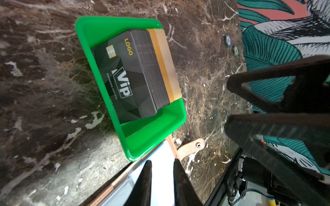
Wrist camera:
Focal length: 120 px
Taking depth into account, the spot at 111,144 and the black card at 128,74 are 82 mm apart.
Relative to the camera, the spot at 191,128 sits at a depth of 236 mm.
The spot at 228,196 has a depth from the camera of 311 mm.
From the camera's viewpoint, the closer of the black card at 128,74 and the spot at 202,183 is the black card at 128,74.
